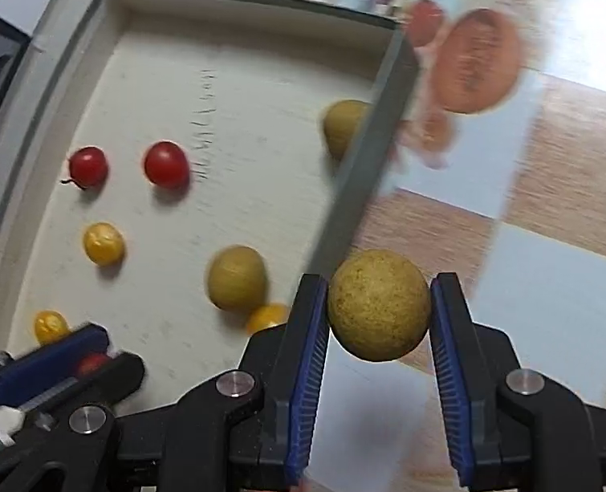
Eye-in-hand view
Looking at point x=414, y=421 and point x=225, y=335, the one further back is point x=225, y=335.
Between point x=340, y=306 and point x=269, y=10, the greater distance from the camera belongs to point x=269, y=10.
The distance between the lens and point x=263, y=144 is 228mm.
